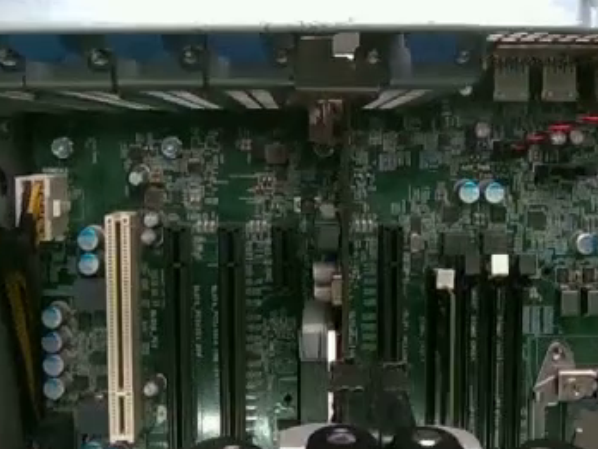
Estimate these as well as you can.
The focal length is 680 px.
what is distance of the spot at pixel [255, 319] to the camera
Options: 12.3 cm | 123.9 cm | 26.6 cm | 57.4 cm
26.6 cm
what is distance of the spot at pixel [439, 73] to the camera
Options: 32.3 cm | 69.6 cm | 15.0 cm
15.0 cm
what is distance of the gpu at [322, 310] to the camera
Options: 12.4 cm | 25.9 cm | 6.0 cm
25.9 cm
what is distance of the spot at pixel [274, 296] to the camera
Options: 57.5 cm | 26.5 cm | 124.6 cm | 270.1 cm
26.5 cm
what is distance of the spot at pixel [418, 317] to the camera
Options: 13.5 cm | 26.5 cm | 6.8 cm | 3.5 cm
26.5 cm
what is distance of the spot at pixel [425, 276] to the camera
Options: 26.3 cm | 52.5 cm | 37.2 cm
26.3 cm
